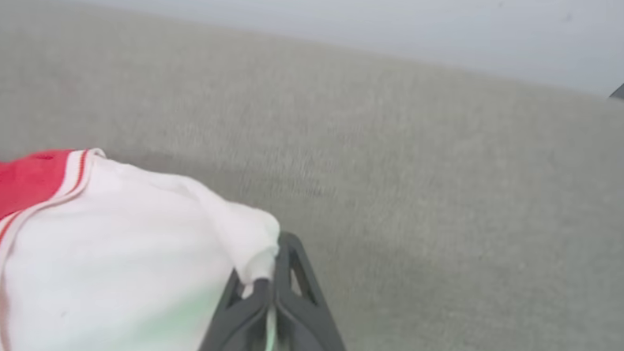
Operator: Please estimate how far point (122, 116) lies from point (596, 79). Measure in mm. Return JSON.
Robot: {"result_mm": 492}
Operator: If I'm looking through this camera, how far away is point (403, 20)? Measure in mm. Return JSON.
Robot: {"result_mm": 440}
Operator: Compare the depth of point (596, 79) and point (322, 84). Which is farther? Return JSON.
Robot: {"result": "point (596, 79)"}
